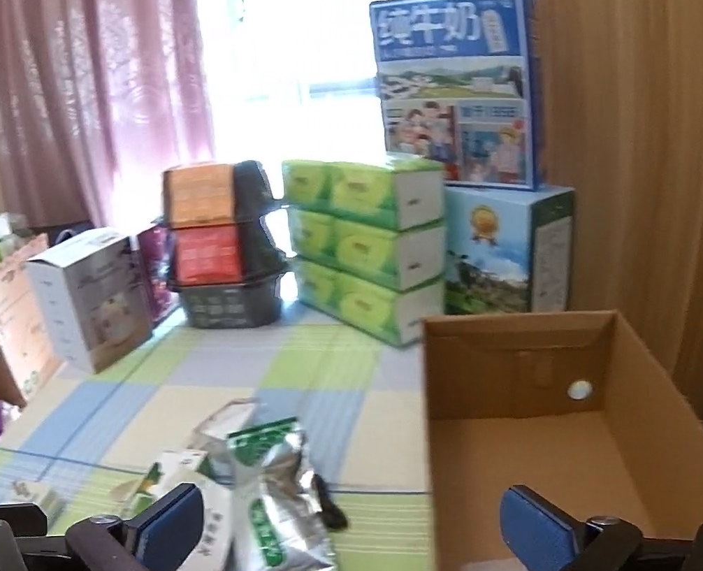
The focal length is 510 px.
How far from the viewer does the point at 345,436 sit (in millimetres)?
559

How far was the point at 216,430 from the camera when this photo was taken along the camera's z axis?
21.16 inches

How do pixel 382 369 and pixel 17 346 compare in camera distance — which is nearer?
pixel 382 369

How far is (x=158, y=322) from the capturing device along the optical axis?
2.794ft

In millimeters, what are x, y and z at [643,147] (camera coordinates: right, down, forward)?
(461, -237, 729)

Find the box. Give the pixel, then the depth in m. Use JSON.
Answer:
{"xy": [493, 386], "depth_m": 0.538}

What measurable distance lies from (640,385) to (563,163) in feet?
1.431

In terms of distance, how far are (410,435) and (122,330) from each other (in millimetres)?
482

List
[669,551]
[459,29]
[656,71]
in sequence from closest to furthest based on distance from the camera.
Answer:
[669,551] < [459,29] < [656,71]

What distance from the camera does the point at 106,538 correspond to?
74 mm

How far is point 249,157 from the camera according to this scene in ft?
2.474

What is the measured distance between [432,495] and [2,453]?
556 millimetres

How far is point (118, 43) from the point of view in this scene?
152.2 cm

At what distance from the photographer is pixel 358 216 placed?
0.698 metres

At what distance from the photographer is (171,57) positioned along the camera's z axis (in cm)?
153.0

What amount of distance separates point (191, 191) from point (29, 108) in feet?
4.871

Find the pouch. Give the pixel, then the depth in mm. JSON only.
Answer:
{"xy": [277, 525], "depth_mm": 395}

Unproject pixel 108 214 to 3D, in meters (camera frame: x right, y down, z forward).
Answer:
(-0.852, -0.273, 1.712)

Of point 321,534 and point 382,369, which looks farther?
point 382,369
